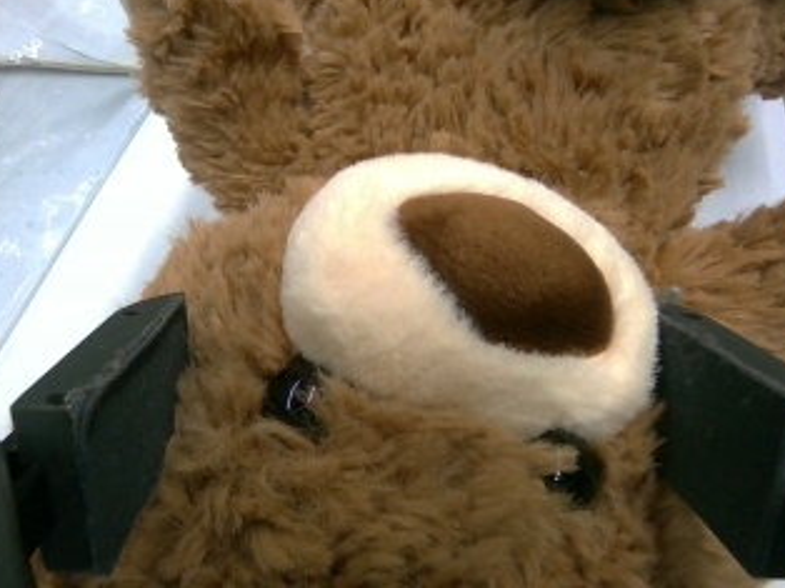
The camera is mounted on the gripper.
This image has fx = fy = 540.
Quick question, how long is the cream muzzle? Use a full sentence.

The maximum extent of the cream muzzle is roughly 6.2 cm.

